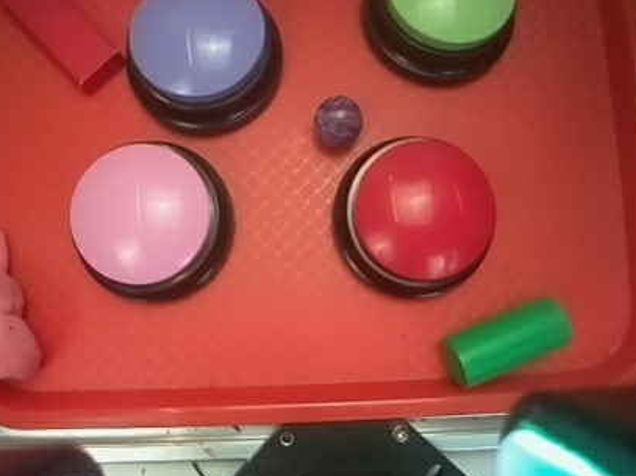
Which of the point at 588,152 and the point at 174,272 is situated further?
the point at 588,152

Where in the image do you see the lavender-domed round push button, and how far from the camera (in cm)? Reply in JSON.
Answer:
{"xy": [205, 42], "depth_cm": 26.8}

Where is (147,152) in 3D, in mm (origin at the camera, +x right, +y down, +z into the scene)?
(-85, -43, 260)

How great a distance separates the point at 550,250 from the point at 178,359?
0.22m

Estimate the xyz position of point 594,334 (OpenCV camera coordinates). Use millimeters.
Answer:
(158, 54, 287)

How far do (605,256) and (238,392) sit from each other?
222mm

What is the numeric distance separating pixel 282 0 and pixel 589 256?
22.9cm

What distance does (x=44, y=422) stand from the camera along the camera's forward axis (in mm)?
253

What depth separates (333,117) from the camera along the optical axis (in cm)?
27.2

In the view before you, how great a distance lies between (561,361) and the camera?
28.3cm

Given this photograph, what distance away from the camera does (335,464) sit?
257mm

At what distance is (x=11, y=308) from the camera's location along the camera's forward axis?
0.843 feet

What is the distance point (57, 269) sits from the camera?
0.28 meters

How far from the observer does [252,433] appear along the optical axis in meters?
0.27

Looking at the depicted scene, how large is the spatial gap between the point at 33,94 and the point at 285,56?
14.3 centimetres

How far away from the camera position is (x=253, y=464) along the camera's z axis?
0.841ft
